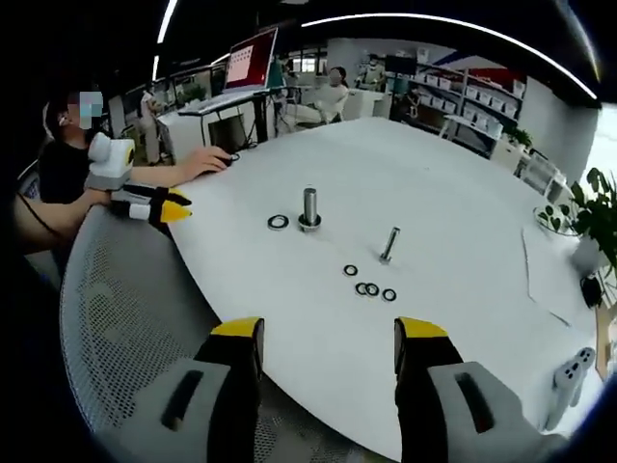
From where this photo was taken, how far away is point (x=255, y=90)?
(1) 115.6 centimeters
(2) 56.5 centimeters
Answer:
(2)
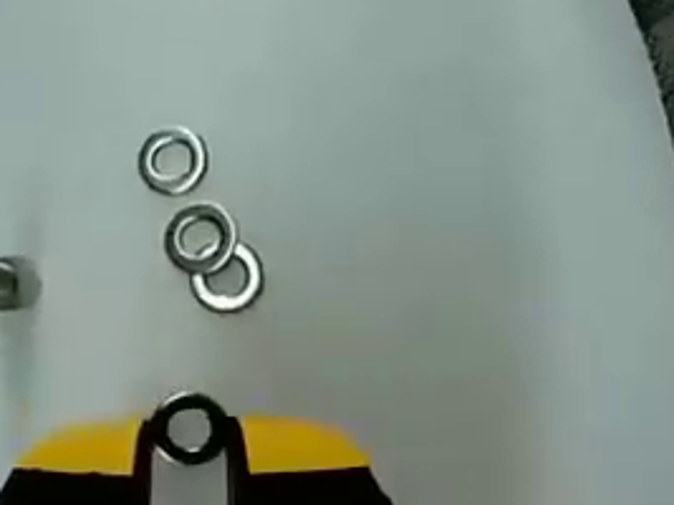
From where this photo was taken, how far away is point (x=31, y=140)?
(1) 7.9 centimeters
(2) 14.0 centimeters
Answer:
(2)
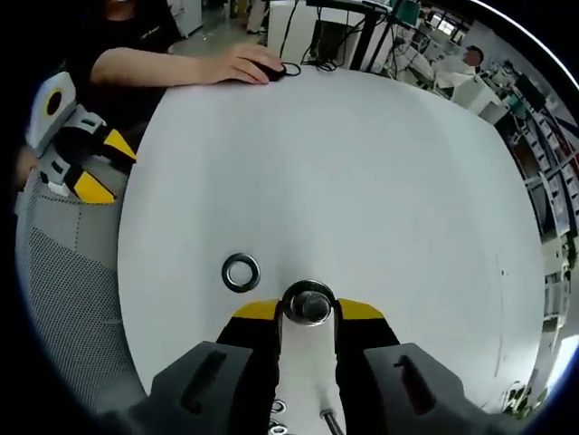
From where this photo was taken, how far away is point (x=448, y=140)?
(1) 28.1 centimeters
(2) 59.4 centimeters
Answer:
(1)
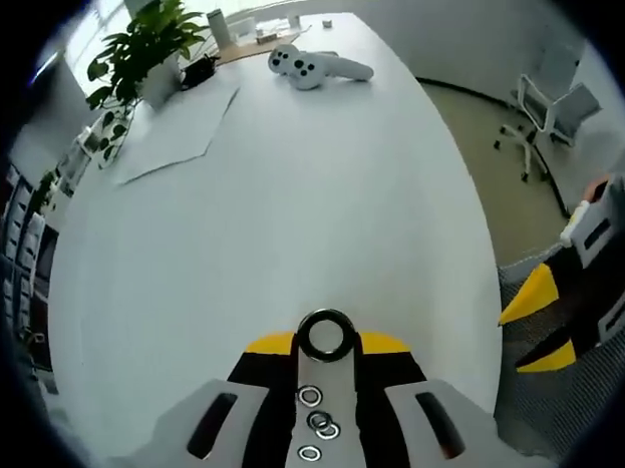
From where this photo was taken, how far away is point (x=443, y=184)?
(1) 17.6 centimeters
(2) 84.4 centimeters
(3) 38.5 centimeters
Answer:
(1)
